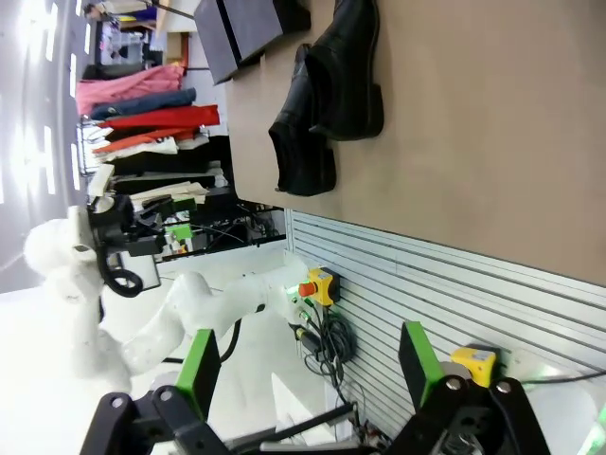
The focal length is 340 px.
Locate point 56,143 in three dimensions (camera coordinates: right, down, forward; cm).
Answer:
(-387.7, -143.6, 429.8)

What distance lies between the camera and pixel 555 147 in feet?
0.84

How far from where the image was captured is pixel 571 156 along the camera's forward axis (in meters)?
0.24

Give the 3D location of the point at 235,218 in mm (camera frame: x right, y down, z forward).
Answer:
(-636, -155, 3201)

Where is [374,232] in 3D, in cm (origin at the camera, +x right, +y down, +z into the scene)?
(15.8, -0.5, 74.4)

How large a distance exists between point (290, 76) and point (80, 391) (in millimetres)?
1613

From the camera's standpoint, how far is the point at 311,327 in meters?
1.06

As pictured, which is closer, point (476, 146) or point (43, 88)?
point (476, 146)

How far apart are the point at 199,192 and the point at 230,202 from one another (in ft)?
3.60

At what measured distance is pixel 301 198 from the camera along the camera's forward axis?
719 mm

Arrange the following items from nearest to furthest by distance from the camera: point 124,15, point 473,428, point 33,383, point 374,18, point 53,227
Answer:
1. point 473,428
2. point 374,18
3. point 53,227
4. point 33,383
5. point 124,15

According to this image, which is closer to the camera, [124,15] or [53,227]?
[53,227]

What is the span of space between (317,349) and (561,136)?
0.91m

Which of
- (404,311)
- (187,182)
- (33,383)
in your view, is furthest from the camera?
(187,182)

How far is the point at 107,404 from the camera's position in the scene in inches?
3.27

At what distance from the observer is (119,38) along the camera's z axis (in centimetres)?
518.5

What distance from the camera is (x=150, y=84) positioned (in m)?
1.83

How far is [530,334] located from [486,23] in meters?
0.43

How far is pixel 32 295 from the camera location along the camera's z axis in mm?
1407

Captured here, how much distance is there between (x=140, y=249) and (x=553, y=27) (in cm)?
59.8

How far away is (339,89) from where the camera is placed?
1.338 ft

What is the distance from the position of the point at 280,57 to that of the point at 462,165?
501 mm

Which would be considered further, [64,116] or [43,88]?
[64,116]
